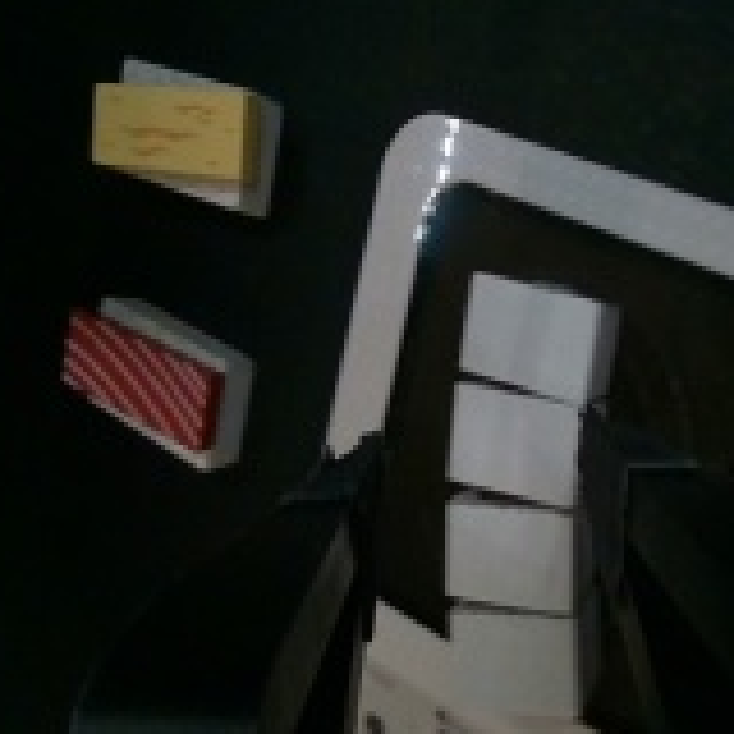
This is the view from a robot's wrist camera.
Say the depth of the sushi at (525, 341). 0.201 m
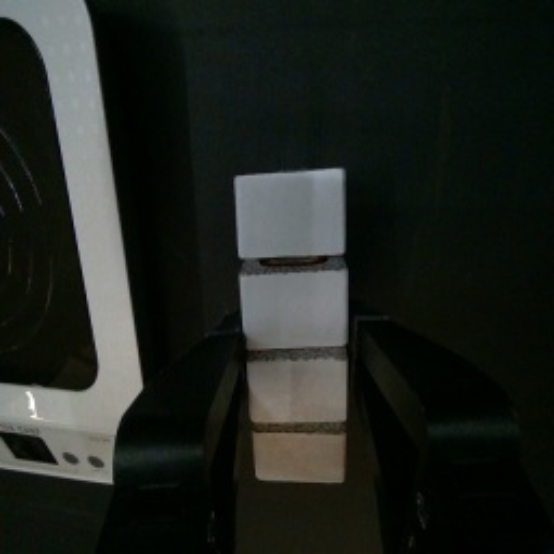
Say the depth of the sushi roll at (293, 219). 0.109 m
